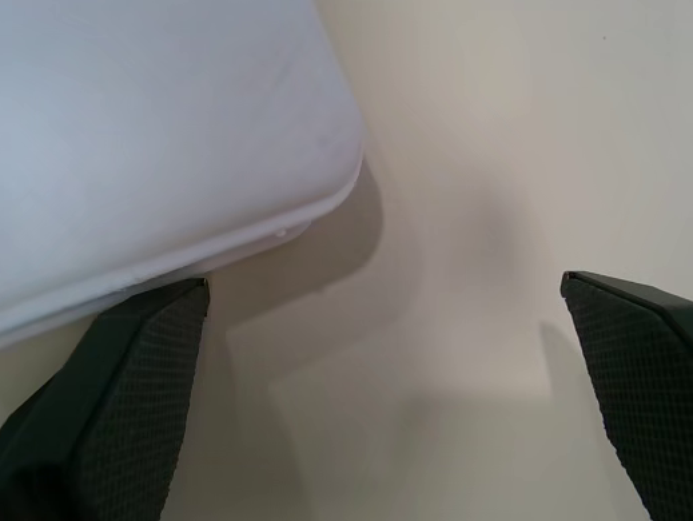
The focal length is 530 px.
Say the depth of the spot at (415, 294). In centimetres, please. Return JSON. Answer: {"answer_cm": 11.3}
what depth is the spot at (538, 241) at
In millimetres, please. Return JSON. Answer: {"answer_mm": 126}
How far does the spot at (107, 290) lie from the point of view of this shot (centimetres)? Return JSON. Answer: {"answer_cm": 7.6}
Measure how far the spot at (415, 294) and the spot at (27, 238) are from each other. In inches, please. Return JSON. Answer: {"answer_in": 2.9}
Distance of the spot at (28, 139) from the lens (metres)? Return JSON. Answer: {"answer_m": 0.072}
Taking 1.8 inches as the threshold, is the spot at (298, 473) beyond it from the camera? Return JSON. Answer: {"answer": true}
